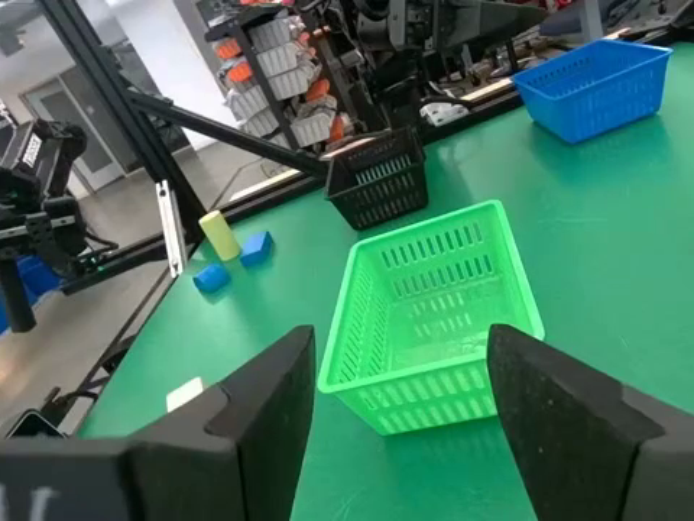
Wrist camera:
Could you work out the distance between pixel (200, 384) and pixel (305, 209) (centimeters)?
Around 32.9 cm.

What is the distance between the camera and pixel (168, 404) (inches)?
Somewhere near 14.4 in.

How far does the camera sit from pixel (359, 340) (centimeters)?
About 28.4 cm from the camera.

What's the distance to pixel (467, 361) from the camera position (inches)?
It's about 8.3 in away.

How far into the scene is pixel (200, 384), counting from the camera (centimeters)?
37.0 cm from the camera.

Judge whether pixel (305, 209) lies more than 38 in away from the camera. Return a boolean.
false

